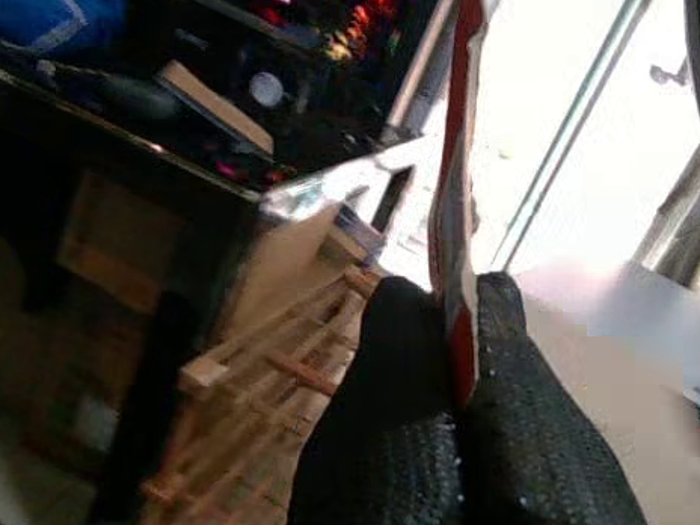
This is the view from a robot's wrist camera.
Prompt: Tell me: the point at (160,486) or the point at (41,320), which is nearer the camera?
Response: point at (160,486)

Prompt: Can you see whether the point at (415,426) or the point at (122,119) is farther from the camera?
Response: point at (122,119)

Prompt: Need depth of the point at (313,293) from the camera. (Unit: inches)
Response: 38.2

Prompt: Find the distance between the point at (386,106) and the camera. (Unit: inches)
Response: 44.4

